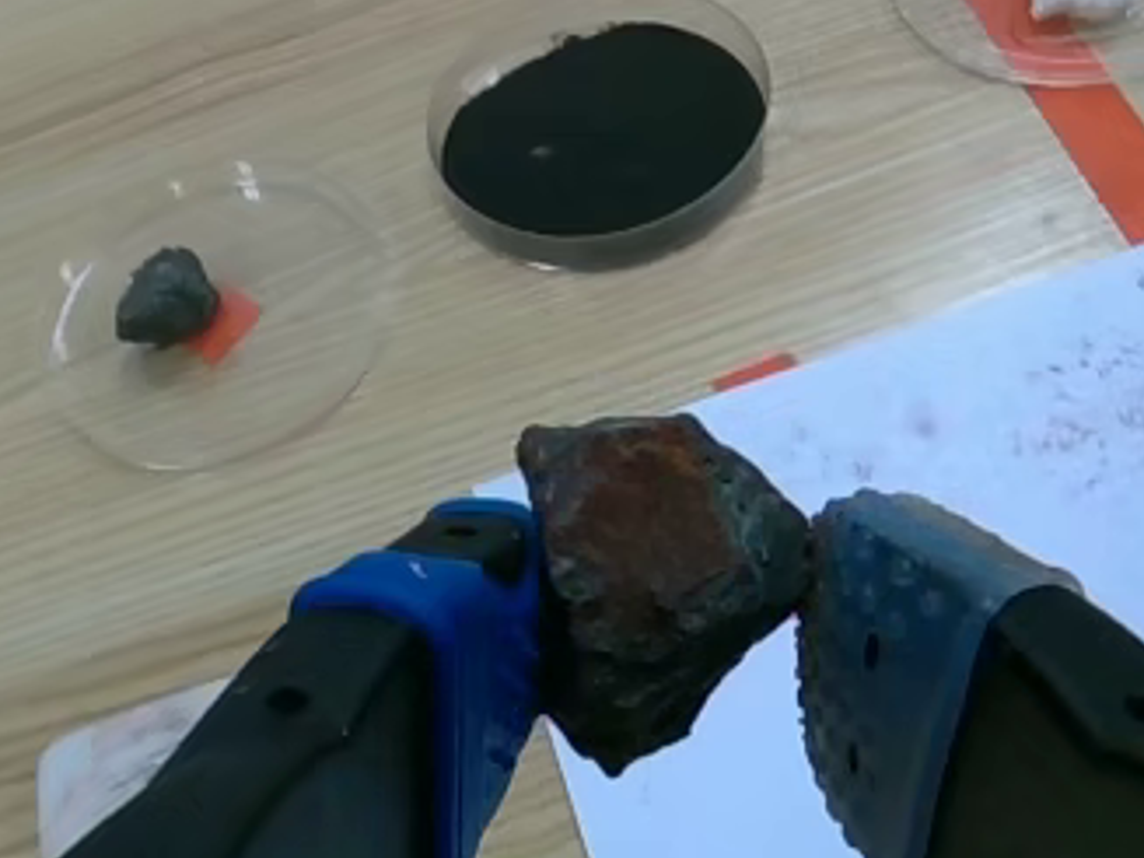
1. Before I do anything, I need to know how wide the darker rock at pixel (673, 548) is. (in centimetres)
2.5 centimetres
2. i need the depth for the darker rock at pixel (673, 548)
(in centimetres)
12.6 centimetres
